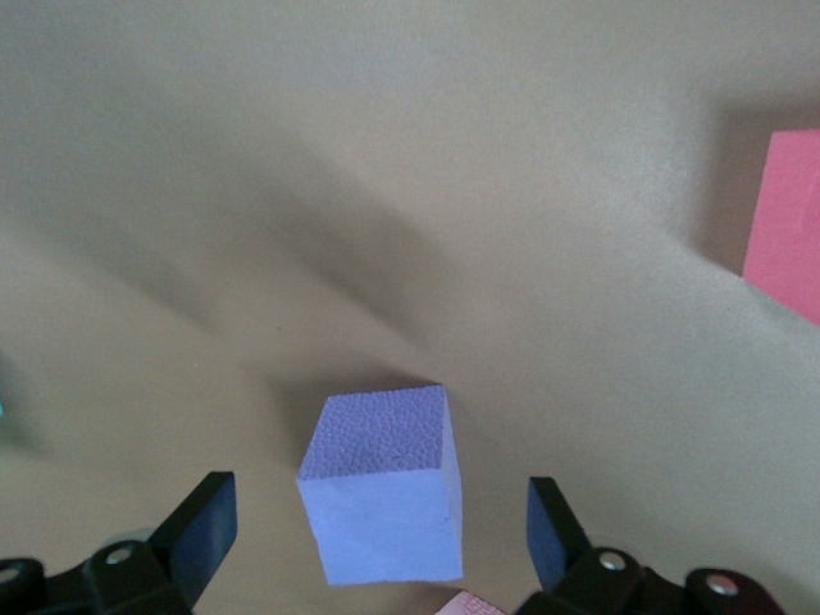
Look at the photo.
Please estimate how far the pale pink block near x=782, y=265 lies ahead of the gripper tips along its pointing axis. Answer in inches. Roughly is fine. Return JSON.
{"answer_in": 1}
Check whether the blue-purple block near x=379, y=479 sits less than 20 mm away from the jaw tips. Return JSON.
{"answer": false}
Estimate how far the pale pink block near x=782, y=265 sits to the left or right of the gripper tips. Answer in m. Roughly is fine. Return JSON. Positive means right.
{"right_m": 0.15}
